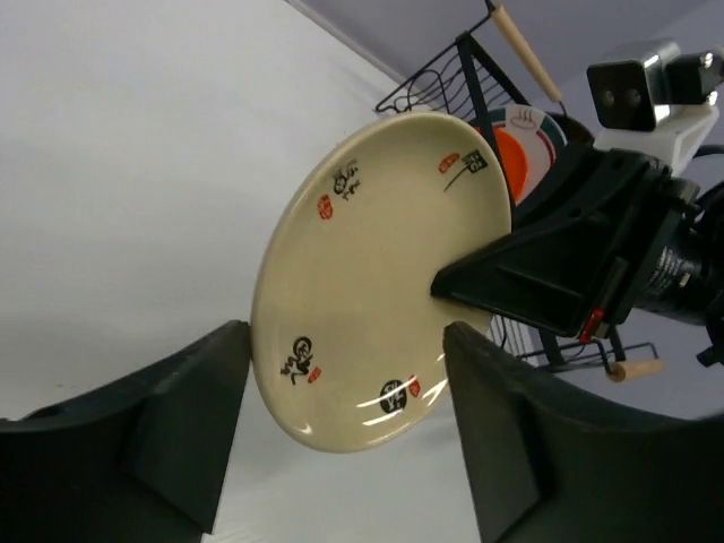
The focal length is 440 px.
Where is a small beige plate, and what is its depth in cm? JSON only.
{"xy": [362, 284], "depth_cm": 19.1}
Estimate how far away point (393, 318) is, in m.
0.209
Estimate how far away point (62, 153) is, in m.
0.266
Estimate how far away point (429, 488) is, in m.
0.438
